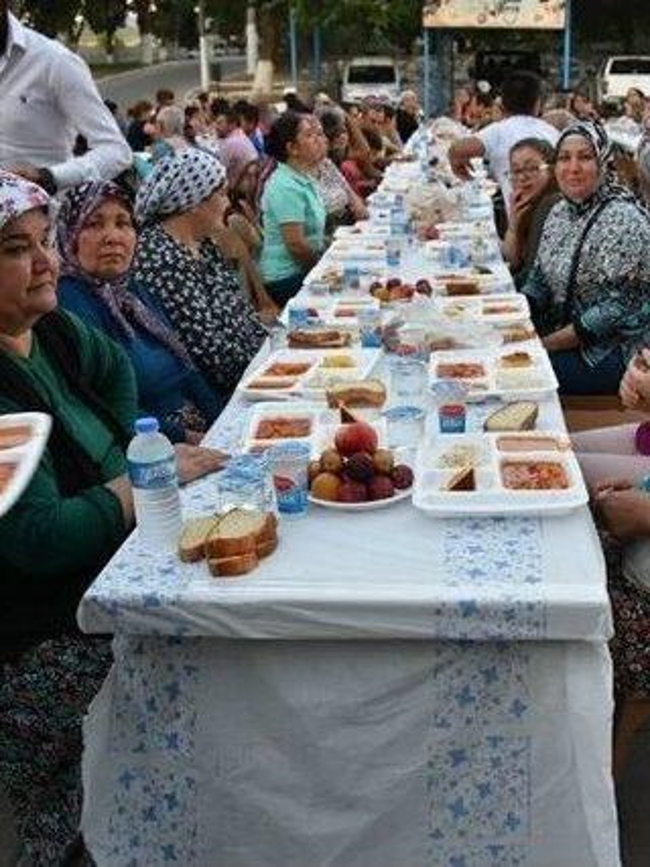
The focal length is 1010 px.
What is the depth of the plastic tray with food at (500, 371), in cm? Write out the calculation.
Edges: (427, 374), (553, 370)
Real span ~ 38.7 cm
Apparent span = sqrt((553 - 427)**2 + (374 - 370)**2) = 126 px
Depth = focal length * real span / apparent span = 1010 * 38.7 / 126 = 310.2 cm
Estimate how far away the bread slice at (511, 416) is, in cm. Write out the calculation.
Edges: (487, 417), (538, 415)
Real span ~ 13.5 cm
Apparent span = sqrt((538 - 487)**2 + (417 - 415)**2) = 51 px
Depth = focal length * real span / apparent span = 1010 * 13.5 / 51 = 267.4 cm
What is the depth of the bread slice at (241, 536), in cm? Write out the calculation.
Edges: (207, 536), (277, 536)
Real span ~ 13.2 cm
Apparent span = 277 - 207 = 70 px
Depth = focal length * real span / apparent span = 1010 * 13.2 / 70 = 190.5 cm
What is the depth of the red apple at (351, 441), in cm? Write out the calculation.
Edges: (329, 444), (379, 444)
Real span ~ 11.4 cm
Apparent span = 379 - 329 = 50 px
Depth = focal length * real span / apparent span = 1010 * 11.4 / 50 = 230.3 cm
